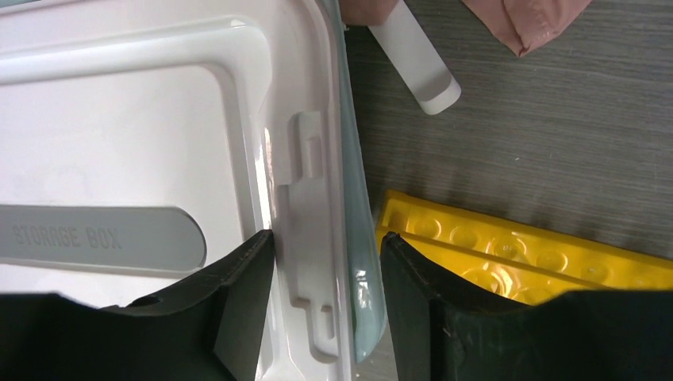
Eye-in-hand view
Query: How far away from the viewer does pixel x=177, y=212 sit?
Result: around 0.16 metres
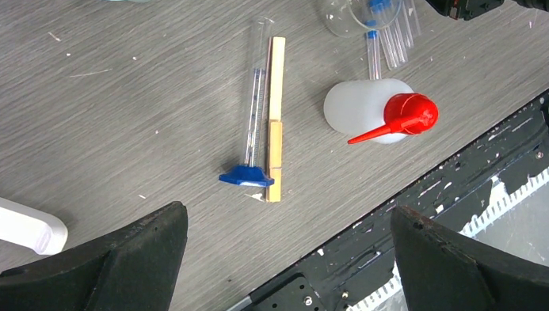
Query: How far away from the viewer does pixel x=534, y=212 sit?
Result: around 0.50 metres
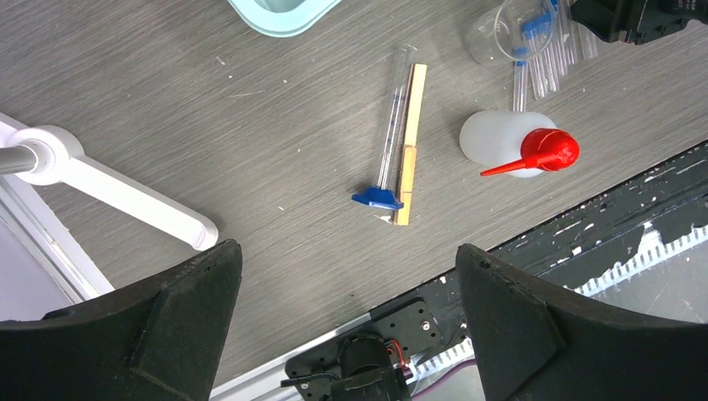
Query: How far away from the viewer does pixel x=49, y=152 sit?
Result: around 0.35 metres
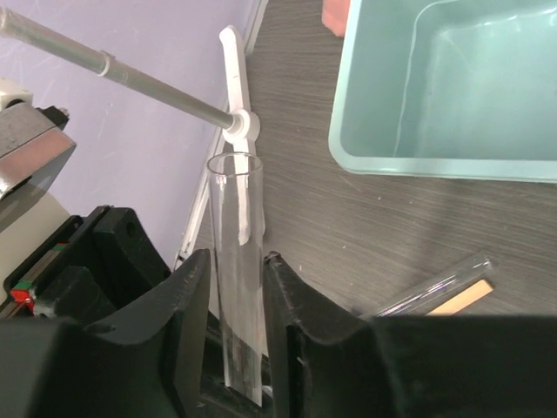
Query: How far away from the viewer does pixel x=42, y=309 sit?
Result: around 0.13 metres
